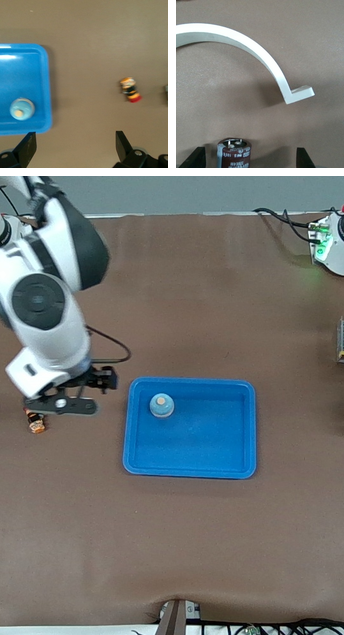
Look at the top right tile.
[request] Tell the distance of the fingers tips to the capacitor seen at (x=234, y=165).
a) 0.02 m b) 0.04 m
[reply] b
